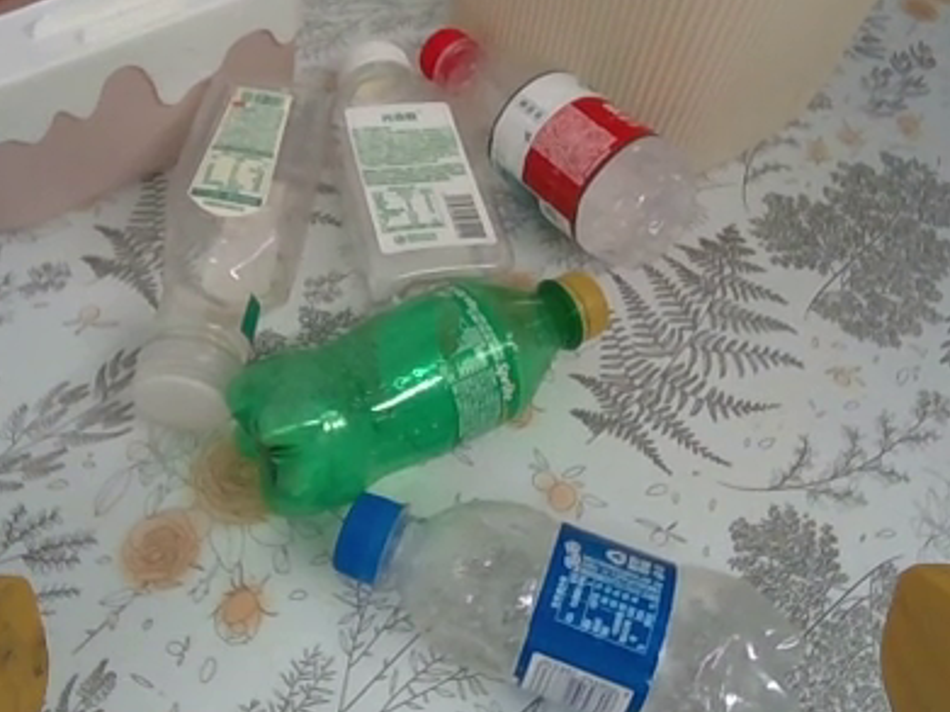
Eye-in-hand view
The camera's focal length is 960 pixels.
If the red-capped bottle at x=577, y=154 were mistakenly moved to exactly where the glossy green bottle at x=409, y=390 is, would it shift to the left or right?
Answer: Left
If the arm slides the glossy green bottle at x=409, y=390 to the left in the image, does that move it away from or toward the red-capped bottle at x=577, y=154?
Answer: Away from
Would you need to subtract from the tissue box at x=69, y=20's x-coordinate to reach the centre's x?
Answer: No
Suppose the image is a map with north at the bottom. Is the red-capped bottle at x=577, y=154 north of the glossy green bottle at x=409, y=390?
Answer: No
